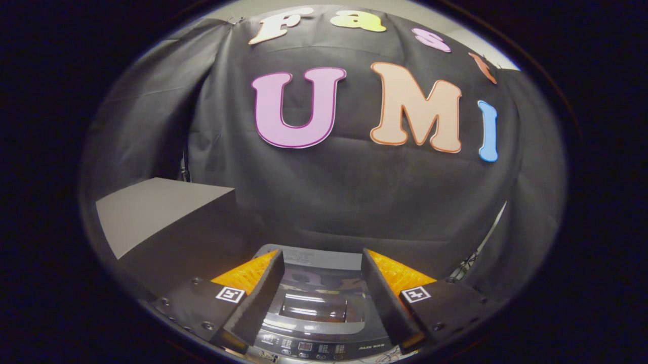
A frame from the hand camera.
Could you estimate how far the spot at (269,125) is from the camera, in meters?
approximately 0.472m

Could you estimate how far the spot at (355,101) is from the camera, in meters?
approximately 0.385m

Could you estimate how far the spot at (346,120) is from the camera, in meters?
approximately 0.415m

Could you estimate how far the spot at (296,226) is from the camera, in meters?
approximately 0.592m

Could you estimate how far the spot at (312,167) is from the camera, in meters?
approximately 0.500m

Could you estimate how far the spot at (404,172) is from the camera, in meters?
approximately 0.448m

